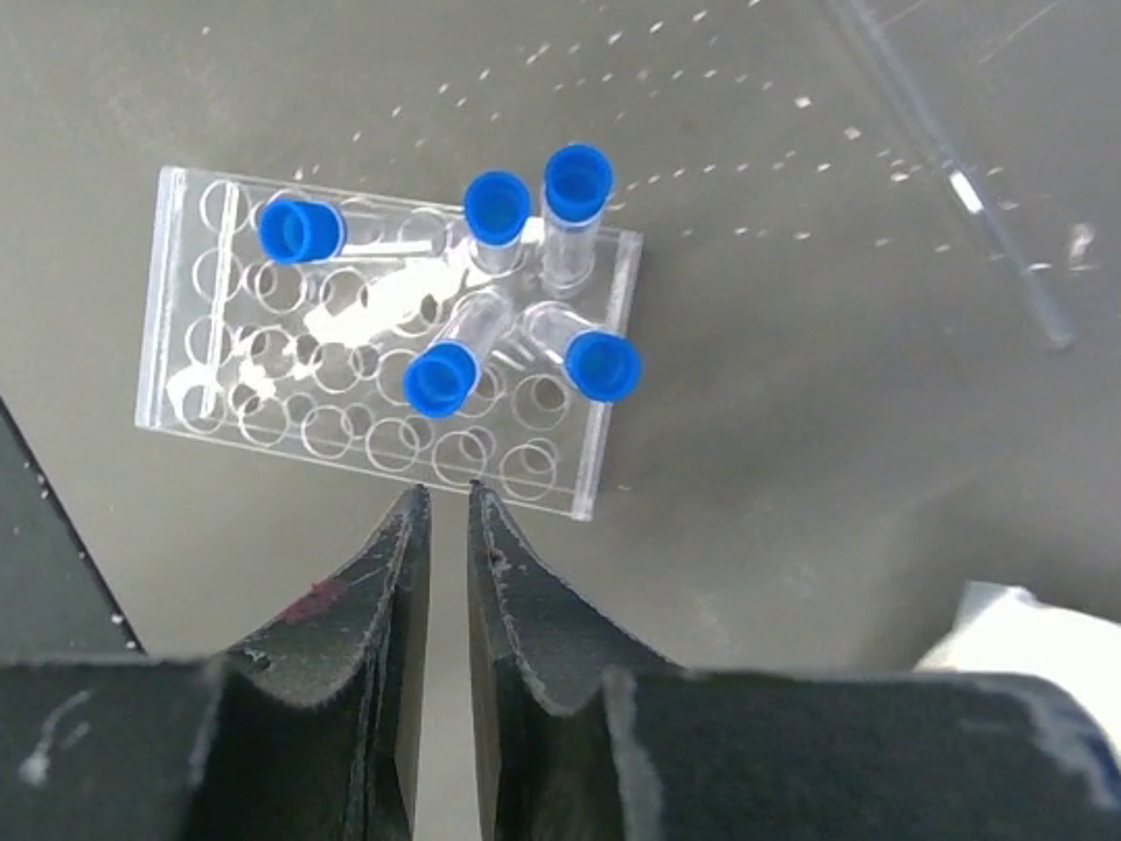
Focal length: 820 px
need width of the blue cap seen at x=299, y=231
12 mm

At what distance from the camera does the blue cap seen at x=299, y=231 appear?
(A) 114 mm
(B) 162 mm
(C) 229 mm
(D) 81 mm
(B)

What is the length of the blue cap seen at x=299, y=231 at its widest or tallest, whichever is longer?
18 mm

